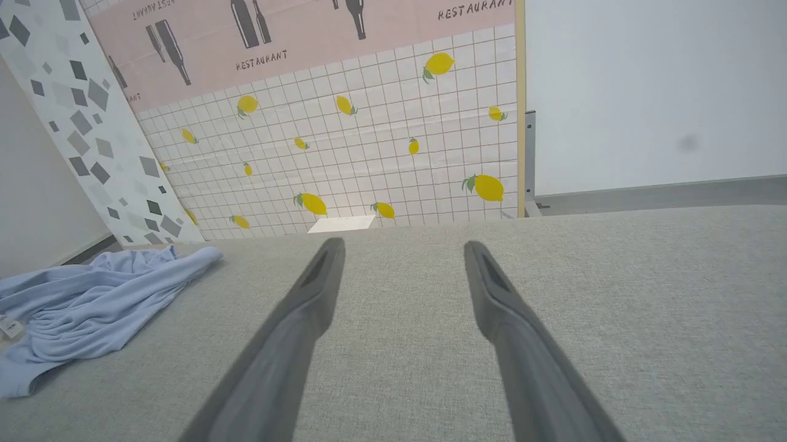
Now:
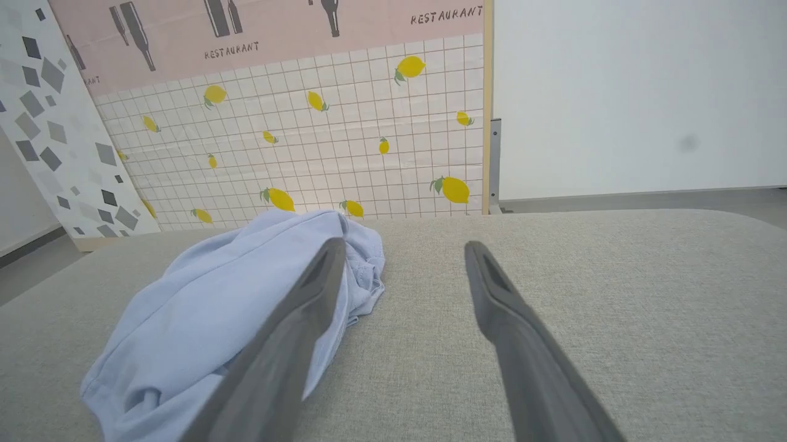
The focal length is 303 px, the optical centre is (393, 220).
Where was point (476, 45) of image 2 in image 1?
[507, 36]
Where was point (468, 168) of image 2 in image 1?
[502, 165]
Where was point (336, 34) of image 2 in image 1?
[362, 36]
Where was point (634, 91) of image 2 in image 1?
[682, 73]
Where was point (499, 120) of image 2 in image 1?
[533, 112]
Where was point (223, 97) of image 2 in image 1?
[255, 106]
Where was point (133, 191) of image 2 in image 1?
[175, 200]
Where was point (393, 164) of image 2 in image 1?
[423, 164]
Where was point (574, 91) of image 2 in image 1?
[615, 77]
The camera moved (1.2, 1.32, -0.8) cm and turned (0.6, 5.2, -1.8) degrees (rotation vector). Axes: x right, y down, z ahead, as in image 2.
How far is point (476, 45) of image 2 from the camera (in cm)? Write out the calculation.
In image 1: (507, 36)
Lens distortion: small
Without the rotation = (507, 36) rotated by (-0.6, -5.2, 1.8) degrees = (481, 49)
Parallax in x = 481 - 476 = 5 px, too small to triangulate
Depth by eye ~ 67.7 cm
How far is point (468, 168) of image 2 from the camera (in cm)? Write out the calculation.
In image 1: (502, 165)
Lens distortion: small
Without the rotation = (502, 165) rotated by (-0.6, -5.2, 1.8) degrees = (473, 173)
Parallax in x = 473 - 468 = 5 px, too small to triangulate
Depth by eye ~ 81.1 cm
